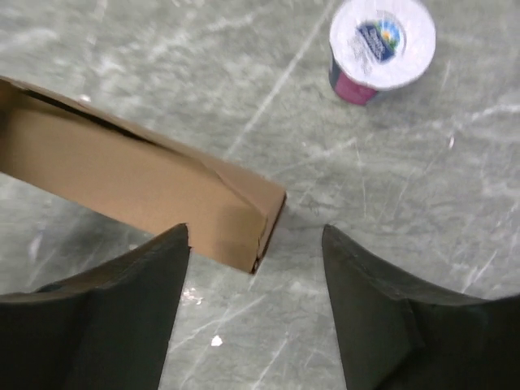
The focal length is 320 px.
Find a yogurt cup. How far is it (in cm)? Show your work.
Position in the image: (382, 41)
Edge pixels: (331, 52), (434, 52)
Apparent size = 434 − 331 = 103 px
Physical size ≈ 7.2 cm
Distance from the camera = focal length × physical size / apparent size = 320 × 7.2 / 103 = 22.4 cm
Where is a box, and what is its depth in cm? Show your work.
Position in the image: (91, 158)
Edge pixels: (111, 217), (146, 129)
Apparent size = √((146 − 111)² + (217 − 129)²) = 95 px
Physical size ≈ 5.6 cm
Distance from the camera = focal length × physical size / apparent size = 320 × 5.6 / 95 = 18.9 cm
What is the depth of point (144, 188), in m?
0.189
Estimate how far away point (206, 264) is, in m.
0.272
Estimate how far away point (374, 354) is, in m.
0.074
